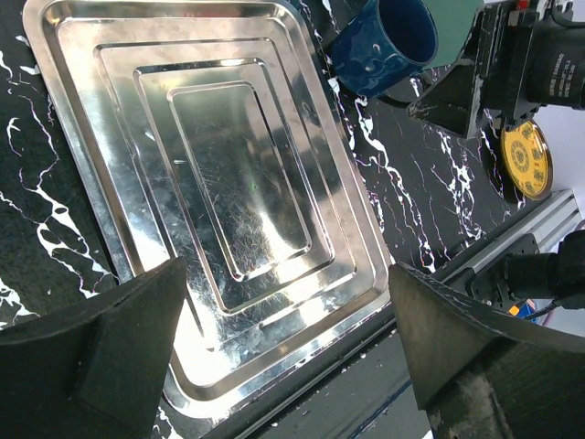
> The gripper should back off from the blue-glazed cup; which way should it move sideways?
left
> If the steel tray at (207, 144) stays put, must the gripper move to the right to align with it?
no
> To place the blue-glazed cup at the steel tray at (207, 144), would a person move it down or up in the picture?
down
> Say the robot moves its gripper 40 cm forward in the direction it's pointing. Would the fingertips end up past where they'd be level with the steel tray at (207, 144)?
yes
